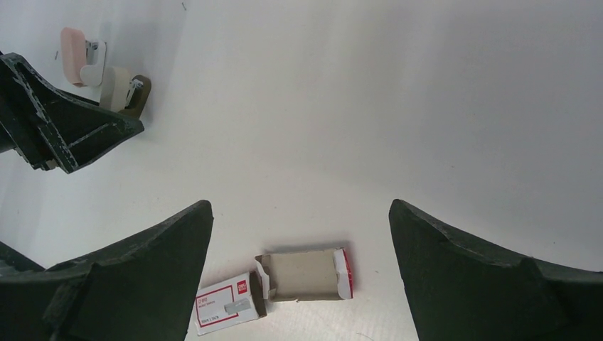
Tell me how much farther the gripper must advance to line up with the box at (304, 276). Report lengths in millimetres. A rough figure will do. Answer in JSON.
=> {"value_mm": 9}
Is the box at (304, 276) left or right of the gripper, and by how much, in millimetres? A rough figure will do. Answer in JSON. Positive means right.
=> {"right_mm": 2}
